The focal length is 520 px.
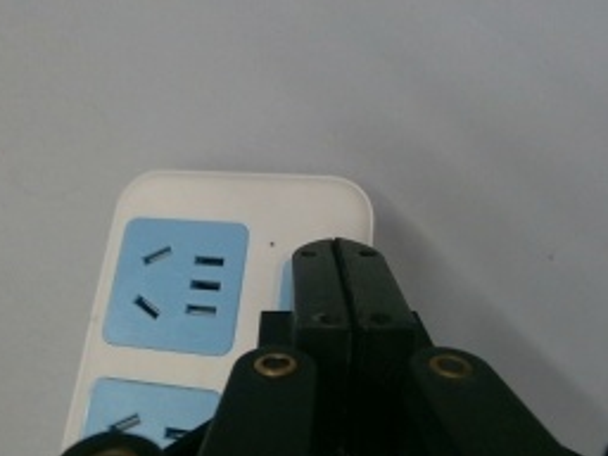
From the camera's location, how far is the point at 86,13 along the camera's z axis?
0.661ft

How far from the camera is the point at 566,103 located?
16.4cm

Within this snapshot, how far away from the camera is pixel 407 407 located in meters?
0.070

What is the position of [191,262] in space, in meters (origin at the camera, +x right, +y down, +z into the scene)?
(-0.029, 0.009, 0.129)

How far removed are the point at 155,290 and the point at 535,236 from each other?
10.7cm

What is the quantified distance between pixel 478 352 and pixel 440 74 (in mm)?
90

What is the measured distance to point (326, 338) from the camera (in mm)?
74

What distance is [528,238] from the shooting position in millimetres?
152

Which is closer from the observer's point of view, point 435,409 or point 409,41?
point 435,409

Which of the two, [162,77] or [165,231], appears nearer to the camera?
[165,231]

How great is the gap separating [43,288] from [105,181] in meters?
0.041

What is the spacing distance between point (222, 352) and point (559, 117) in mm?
124

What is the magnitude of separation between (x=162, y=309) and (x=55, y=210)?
7.4 cm

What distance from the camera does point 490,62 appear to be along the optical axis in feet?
0.564

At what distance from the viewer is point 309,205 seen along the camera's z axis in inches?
5.17

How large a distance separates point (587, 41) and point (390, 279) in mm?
131

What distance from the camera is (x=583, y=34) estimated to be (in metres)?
0.171

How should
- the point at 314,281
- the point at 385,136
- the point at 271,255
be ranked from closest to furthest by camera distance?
1. the point at 314,281
2. the point at 271,255
3. the point at 385,136

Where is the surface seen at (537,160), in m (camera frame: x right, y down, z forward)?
(0.070, -0.020, 0.159)

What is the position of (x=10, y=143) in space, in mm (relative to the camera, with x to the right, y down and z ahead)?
(-108, -31, 185)

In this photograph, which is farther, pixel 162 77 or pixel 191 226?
pixel 162 77

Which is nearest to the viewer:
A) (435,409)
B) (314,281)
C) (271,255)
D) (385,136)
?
(435,409)

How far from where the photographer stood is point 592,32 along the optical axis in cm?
17.1
